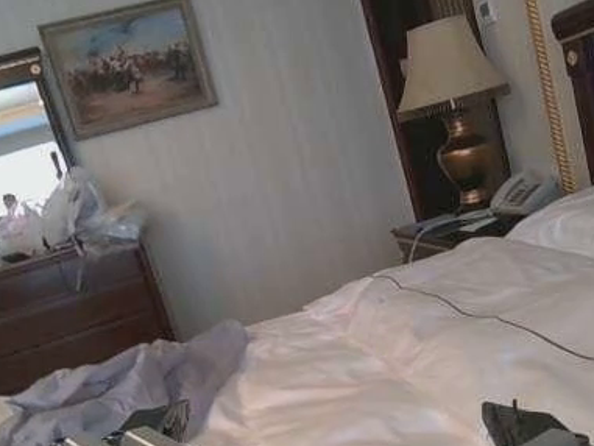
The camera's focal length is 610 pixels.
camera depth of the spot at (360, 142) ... 3.67 m
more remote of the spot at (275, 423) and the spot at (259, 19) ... the spot at (259, 19)
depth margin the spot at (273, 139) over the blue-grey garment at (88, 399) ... 2.53 m
